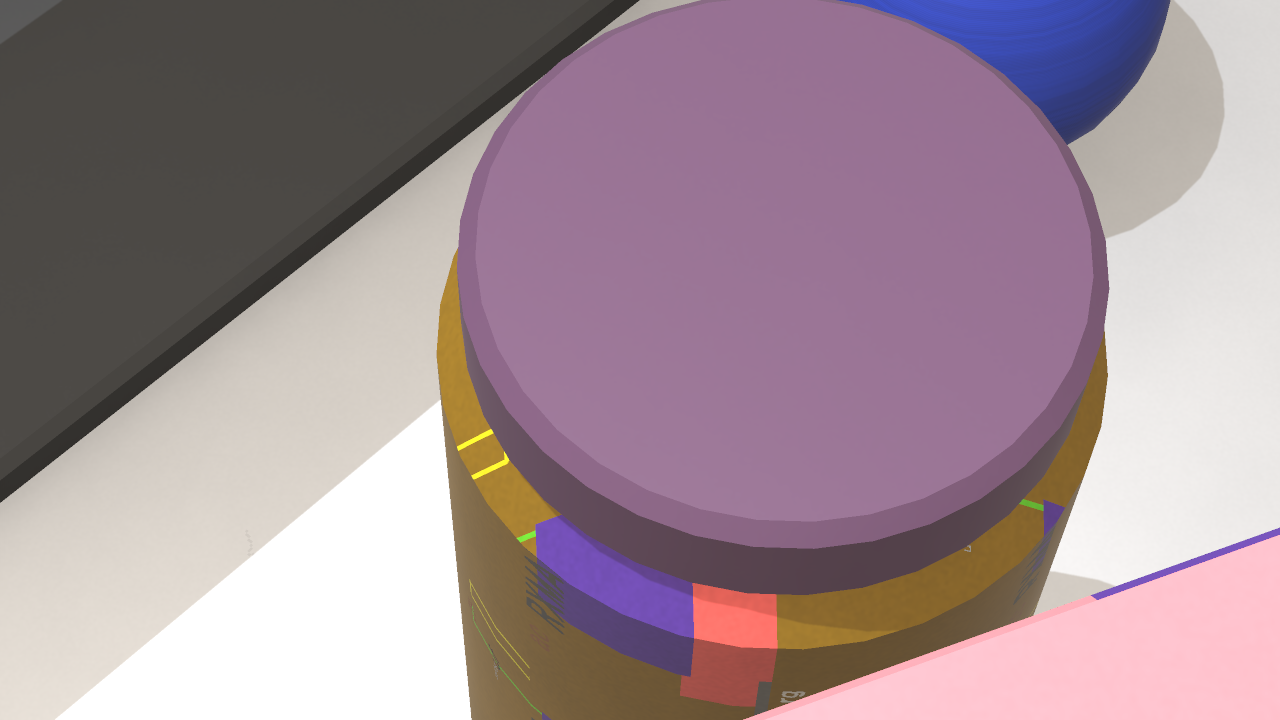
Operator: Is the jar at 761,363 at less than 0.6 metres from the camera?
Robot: yes
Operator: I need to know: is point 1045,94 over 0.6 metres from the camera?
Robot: no
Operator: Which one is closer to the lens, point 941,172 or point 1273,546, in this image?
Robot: point 1273,546
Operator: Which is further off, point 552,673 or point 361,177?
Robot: point 361,177
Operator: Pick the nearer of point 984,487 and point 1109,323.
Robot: point 984,487
